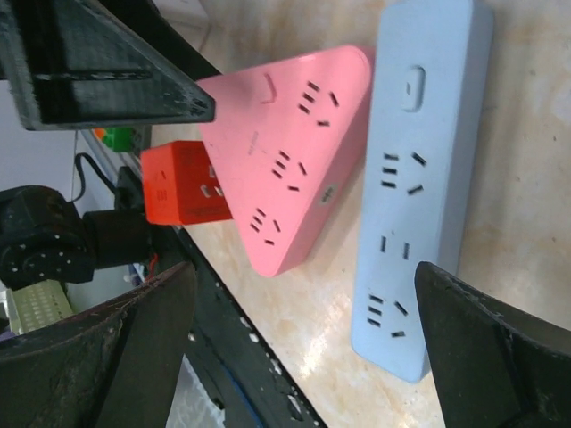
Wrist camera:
- Need depth of point (246, 402) from the camera. Give it in m.
- 0.338 m
- distance camera point (377, 302)
Give it in m.
- 0.187 m
- Has point (152, 113) got more than 0.082 m of space between it and the camera?
- Yes
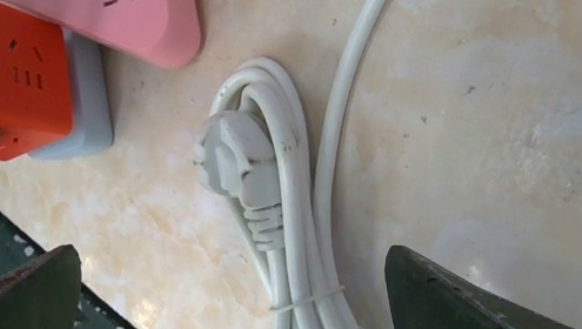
- Need depth of point (169, 293) from the camera. Give it in m.
- 0.261 m
- distance camera point (87, 74)
Give it in m.
- 0.275 m
- Has point (327, 156) got more than 0.09 m of space between it and the camera?
- Yes
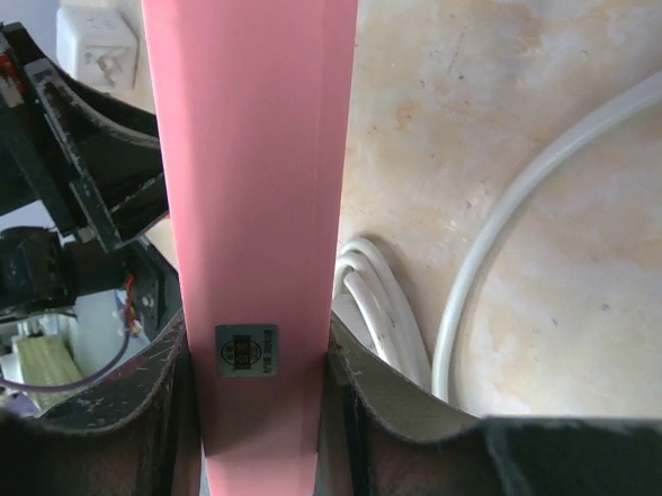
- Need depth of point (483, 69) from the camera. Give it in m.
- 0.191 m
- distance camera point (626, 290)
Give it in m.
- 0.170 m
- Has point (229, 321) got more than 0.2 m of space between it and the camera?
- No
